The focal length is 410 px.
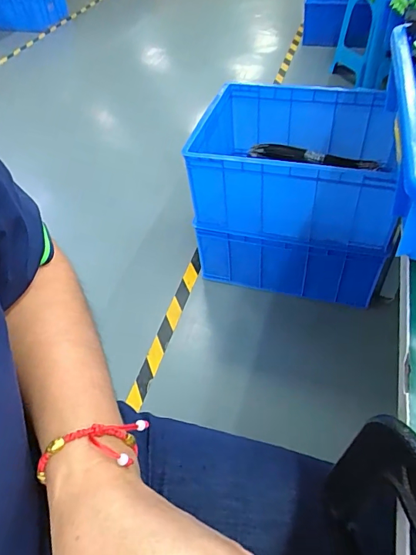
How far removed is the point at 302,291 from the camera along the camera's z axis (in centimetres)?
119.1

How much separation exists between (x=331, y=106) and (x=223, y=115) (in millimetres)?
320

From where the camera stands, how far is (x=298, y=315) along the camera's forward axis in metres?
1.130

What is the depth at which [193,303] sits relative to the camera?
1.272 metres

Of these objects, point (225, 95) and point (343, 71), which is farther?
point (343, 71)

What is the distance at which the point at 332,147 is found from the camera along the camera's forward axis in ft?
4.277

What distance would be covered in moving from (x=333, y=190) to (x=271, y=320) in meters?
0.401

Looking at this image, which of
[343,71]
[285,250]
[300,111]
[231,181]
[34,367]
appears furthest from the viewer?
[343,71]

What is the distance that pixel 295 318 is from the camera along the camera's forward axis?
1.127 meters

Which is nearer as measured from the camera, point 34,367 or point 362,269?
point 34,367

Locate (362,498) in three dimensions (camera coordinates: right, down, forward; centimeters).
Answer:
(10.6, 15.1, 27.7)

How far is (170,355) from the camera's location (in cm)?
113.1

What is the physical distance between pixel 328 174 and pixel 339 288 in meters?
0.360

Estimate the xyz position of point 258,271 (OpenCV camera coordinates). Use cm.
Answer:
(15.0, -1.7, 120.3)

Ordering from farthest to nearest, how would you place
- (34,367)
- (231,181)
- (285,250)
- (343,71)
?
(343,71) → (285,250) → (231,181) → (34,367)

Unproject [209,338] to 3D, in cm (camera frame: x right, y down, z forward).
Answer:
(0.4, 17.6, 116.6)

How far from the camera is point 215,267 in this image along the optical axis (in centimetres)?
126.2

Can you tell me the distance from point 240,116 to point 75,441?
1.263 m

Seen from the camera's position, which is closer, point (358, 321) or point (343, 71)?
point (358, 321)

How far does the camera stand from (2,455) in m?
0.197

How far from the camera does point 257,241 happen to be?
1114 mm

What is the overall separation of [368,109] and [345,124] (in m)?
0.084

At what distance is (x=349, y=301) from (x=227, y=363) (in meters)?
0.394
